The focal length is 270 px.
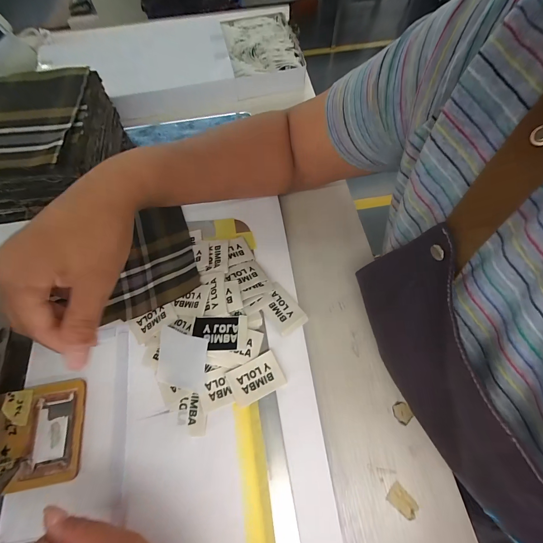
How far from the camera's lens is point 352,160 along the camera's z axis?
27.2cm

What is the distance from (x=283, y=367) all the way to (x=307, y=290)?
9.3 centimetres

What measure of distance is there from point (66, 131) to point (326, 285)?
321mm

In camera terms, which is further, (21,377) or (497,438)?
(21,377)

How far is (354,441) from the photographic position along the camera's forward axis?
0.838 feet

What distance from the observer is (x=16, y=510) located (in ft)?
0.753

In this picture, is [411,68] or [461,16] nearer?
[461,16]

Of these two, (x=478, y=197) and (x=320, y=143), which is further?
(x=320, y=143)

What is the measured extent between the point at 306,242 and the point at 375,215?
409 millimetres

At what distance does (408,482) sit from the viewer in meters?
0.243

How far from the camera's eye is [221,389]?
9.94 inches

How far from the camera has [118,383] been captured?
26.4 cm

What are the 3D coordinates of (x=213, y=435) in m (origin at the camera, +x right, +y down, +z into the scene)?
(-0.052, 0.148, 0.243)

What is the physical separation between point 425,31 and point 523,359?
23.0cm

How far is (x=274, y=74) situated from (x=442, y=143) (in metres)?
0.350

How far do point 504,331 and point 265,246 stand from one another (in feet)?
0.745

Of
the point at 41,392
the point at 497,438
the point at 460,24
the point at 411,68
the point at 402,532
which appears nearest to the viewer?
the point at 497,438

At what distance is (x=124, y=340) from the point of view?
0.279m

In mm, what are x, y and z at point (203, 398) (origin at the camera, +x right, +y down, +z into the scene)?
(-63, 118, 249)

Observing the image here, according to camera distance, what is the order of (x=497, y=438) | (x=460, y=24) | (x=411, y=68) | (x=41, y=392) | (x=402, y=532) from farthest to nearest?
1. (x=41, y=392)
2. (x=402, y=532)
3. (x=411, y=68)
4. (x=460, y=24)
5. (x=497, y=438)

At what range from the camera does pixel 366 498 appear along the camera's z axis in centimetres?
23.8

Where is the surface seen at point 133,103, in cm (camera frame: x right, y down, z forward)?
(-21.7, -26.4, 42.3)

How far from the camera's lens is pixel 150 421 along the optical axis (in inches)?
9.72
